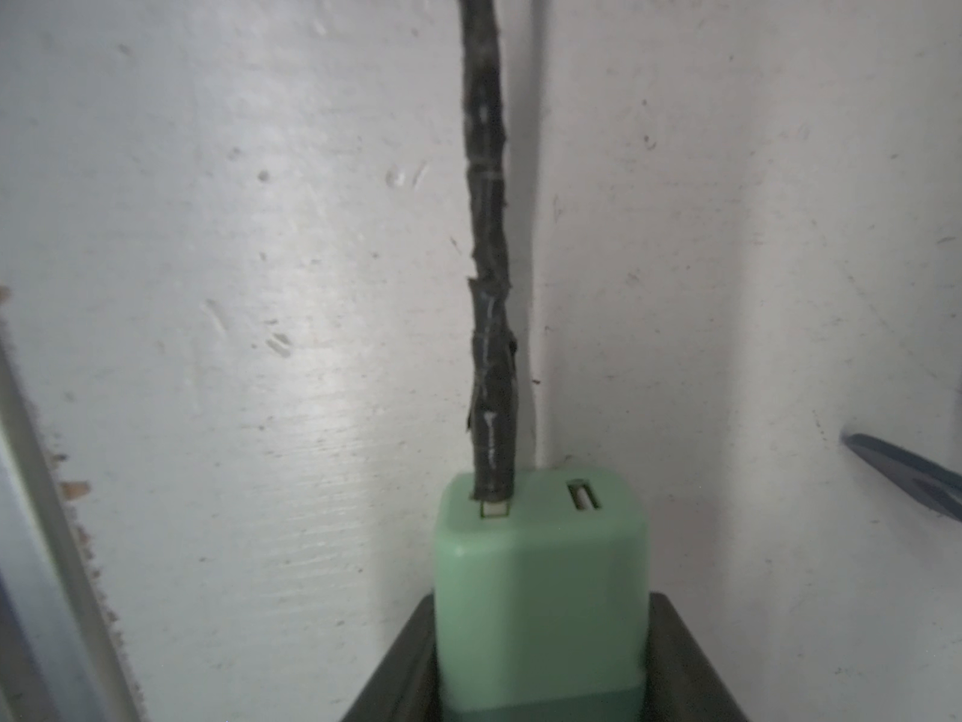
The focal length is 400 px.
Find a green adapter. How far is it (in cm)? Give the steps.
Position in the image: (541, 562)
Endpoints: (435, 595), (648, 595)
Span in the image = 648 - 435 = 213 px
Actual span ≈ 3.6 cm
Distance = focal length × actual span / span in the image = 400 × 3.6 / 213 = 6.8 cm
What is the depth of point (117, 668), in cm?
8.5
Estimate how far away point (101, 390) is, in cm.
7.3
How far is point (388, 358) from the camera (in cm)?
8.1
